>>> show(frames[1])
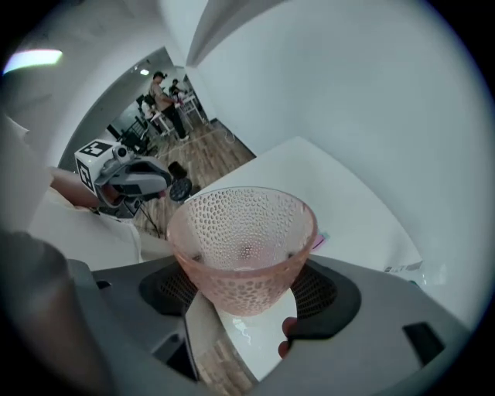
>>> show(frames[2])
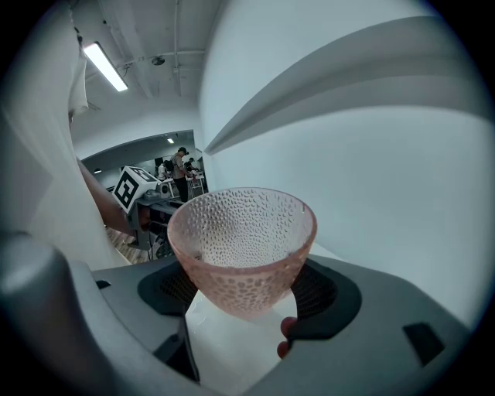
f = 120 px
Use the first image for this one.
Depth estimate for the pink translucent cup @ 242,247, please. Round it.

4 in

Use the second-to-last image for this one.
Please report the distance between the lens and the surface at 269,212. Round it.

4 in

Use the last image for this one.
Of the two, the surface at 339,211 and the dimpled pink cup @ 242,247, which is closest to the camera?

the dimpled pink cup @ 242,247

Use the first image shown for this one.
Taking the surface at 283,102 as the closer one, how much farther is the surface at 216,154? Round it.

55 in

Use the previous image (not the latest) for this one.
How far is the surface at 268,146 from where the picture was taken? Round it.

40 in

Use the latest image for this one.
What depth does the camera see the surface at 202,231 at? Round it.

4 in

